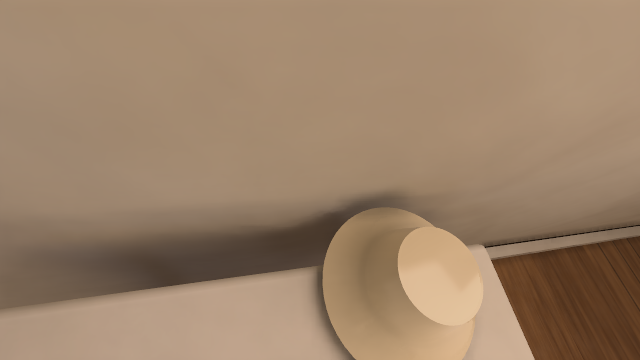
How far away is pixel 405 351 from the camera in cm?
36.3

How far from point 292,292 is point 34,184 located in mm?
328

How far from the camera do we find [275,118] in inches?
10.19

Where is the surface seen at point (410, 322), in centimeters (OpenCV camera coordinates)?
(11.1, 17.5, 33.3)

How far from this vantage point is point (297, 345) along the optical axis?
1.225 ft

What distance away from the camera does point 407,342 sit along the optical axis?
14.30 inches

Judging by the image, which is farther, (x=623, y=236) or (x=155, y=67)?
(x=623, y=236)

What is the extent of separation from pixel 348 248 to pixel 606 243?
6.960 feet

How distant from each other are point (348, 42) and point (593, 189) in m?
0.891

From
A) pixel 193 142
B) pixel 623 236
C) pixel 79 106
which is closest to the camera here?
pixel 79 106

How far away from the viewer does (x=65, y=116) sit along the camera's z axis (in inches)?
8.45

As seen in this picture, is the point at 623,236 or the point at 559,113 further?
the point at 623,236

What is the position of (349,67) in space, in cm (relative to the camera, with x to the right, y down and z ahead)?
(2.4, -9.1, 22.0)

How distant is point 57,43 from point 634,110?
62.0 cm

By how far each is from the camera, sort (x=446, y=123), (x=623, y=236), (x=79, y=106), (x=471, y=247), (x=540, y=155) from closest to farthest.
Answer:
1. (x=79, y=106)
2. (x=446, y=123)
3. (x=540, y=155)
4. (x=471, y=247)
5. (x=623, y=236)

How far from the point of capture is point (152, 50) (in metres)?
0.179

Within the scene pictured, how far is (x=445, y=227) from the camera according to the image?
2.732ft

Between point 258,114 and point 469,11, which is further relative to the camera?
point 258,114

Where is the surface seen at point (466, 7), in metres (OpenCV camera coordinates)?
(0.102, -0.121, 0.190)

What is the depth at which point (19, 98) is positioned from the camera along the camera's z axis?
7.62 inches

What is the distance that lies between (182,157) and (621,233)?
7.696 ft

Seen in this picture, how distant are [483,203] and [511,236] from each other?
80.2 cm

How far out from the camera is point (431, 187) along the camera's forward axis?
1.638ft
